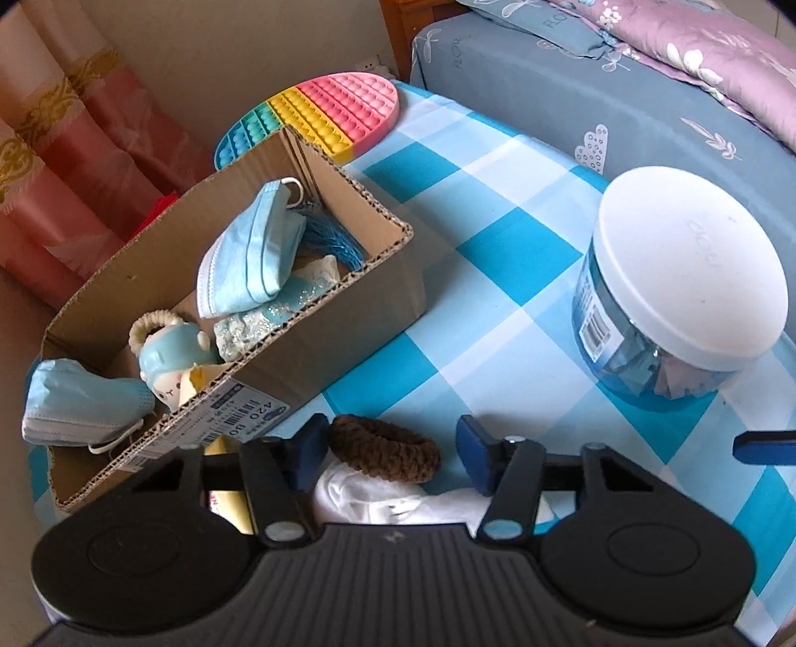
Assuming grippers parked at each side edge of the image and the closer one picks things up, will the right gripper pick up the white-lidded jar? yes
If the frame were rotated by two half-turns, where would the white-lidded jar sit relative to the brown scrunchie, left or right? right
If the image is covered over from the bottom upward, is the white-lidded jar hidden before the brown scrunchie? no
